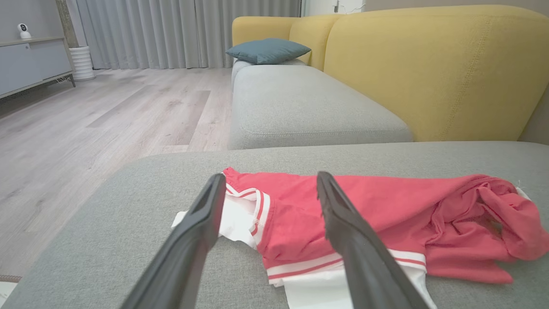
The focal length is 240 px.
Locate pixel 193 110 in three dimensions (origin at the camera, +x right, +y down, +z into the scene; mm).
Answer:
(-639, -350, 1843)

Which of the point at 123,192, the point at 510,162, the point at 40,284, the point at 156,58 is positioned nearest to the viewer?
the point at 40,284

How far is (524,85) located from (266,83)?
843 mm

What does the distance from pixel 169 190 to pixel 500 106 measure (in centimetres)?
86.3

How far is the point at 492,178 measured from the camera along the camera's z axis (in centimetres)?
28.0

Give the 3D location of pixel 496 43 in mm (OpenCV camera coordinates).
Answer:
(555, -278, 571)

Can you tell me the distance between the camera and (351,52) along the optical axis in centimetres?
122.0

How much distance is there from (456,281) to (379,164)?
225 millimetres

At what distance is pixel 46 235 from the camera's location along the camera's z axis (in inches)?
28.42

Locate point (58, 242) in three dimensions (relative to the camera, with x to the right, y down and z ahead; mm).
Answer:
(-282, 115, 287)

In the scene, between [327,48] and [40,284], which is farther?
[327,48]

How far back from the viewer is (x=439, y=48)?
0.680m

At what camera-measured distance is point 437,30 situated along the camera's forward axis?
697mm

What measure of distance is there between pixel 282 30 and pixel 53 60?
231.6 centimetres

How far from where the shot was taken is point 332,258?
23.7 centimetres

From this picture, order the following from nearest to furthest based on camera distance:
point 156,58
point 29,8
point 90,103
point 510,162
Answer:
point 510,162
point 90,103
point 29,8
point 156,58

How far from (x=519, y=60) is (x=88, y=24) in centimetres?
432.9

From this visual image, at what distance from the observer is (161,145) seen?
1.298 m

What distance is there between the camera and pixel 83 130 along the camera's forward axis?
1455 mm

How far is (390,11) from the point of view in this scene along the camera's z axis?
1010mm

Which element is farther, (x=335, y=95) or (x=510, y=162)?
(x=335, y=95)

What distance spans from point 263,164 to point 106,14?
3.959 metres

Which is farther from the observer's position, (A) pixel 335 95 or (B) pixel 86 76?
(B) pixel 86 76
